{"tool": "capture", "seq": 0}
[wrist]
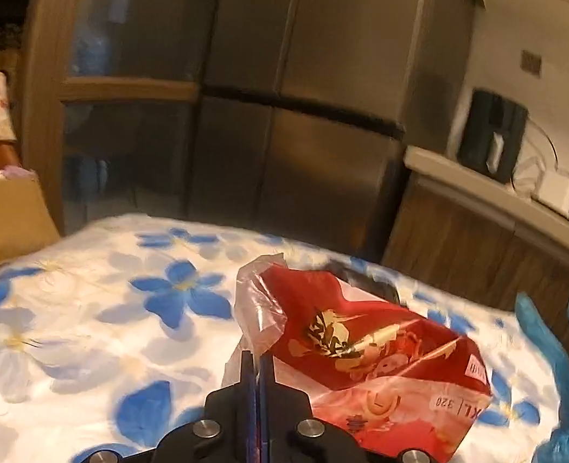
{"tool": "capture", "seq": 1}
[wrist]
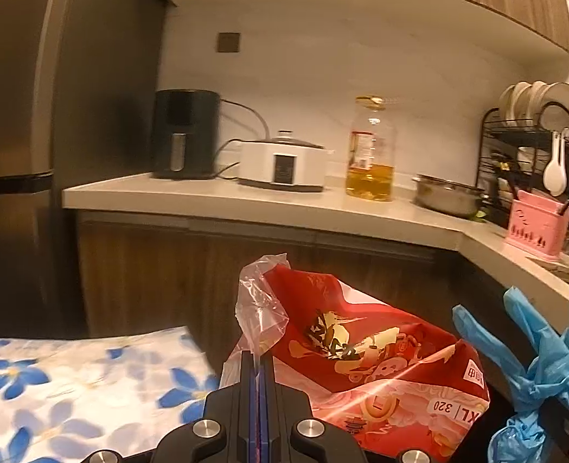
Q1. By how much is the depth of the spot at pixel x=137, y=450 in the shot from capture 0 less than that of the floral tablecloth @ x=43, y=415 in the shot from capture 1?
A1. 10.5 cm

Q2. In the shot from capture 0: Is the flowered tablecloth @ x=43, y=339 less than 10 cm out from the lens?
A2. No

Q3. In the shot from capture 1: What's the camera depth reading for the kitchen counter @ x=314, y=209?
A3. Approx. 71.9 cm

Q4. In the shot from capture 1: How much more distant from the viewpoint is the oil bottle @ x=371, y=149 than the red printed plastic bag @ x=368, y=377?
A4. Approx. 89.0 cm

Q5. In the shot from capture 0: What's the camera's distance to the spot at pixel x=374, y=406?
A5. Approx. 11.9 cm

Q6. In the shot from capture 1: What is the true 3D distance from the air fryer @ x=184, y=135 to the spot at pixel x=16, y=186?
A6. Approx. 52.4 cm

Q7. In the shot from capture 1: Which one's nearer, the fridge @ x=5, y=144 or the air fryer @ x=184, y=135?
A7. The fridge

